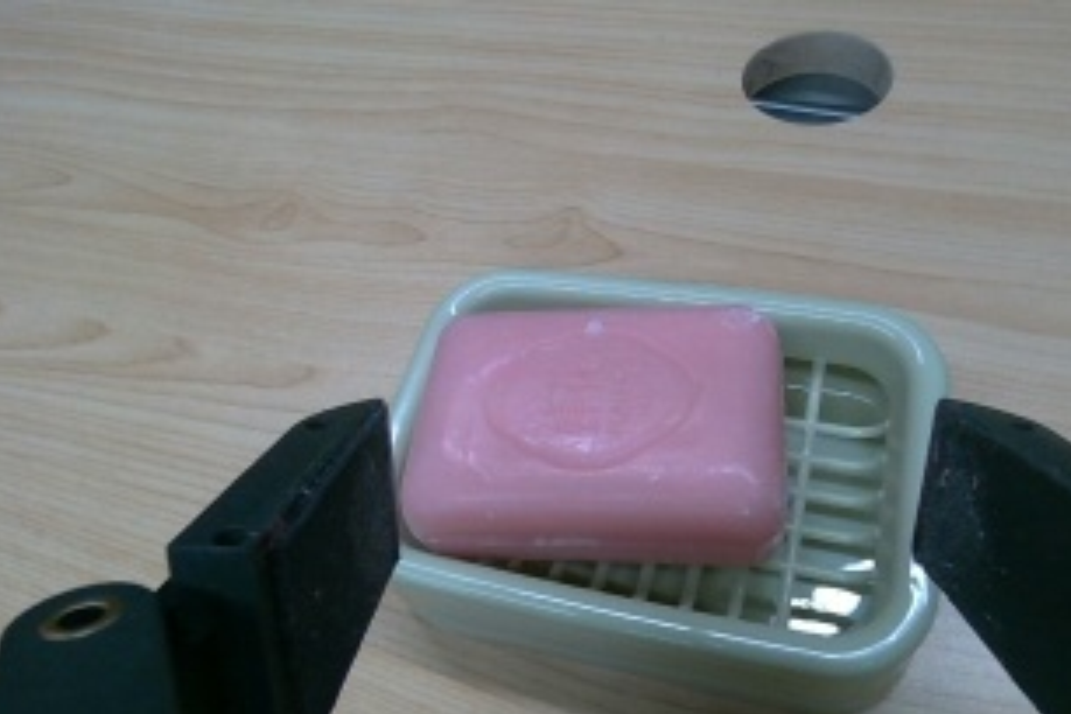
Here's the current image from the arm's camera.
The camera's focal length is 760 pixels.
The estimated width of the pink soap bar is 54 mm.
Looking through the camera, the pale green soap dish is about 171 mm away.
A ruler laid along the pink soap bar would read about 77 mm.
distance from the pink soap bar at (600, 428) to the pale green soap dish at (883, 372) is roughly 68 mm
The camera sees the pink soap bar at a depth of 152 mm.
